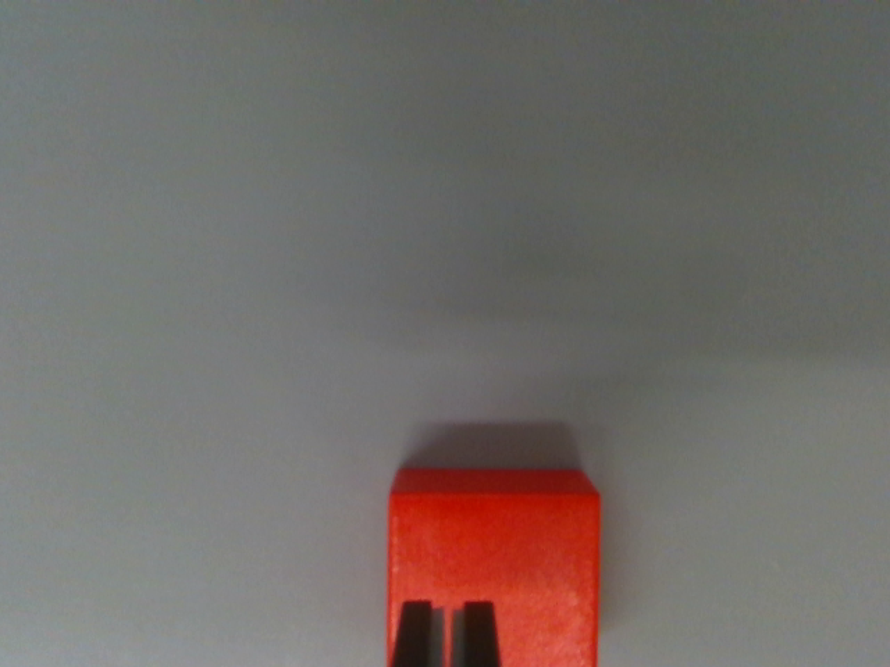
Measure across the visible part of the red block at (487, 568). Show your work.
Actual size ≈ 4.3 cm
Edges: (390, 568), (598, 568)
Apparent size = 598 - 390 = 208 px
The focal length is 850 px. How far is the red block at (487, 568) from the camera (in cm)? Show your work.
Distance = focal length × actual size / apparent size = 850 × 4.3 / 208 = 17.6 cm
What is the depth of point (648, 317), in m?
0.192
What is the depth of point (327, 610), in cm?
19.6
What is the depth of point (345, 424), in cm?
19.3
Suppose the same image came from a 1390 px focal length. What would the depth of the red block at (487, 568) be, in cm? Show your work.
Distance = focal length × actual size / apparent size = 1390 × 4.3 / 208 = 28.7 cm
